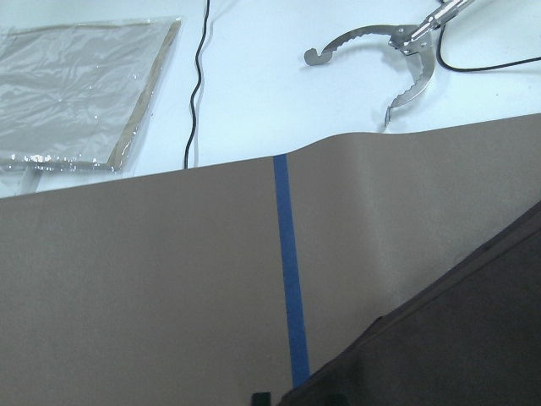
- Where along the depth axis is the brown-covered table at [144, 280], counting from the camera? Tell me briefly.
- About 0.263m.
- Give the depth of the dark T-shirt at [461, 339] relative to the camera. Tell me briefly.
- Depth: 0.201m.
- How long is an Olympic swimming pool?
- 50 metres
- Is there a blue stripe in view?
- Yes, there is.
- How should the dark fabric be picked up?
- Pinch a raised fold or edge and lift it slowly so it doesn't slip.
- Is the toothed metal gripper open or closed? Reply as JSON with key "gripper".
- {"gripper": "open"}
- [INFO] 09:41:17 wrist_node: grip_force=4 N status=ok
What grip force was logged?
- 4 N
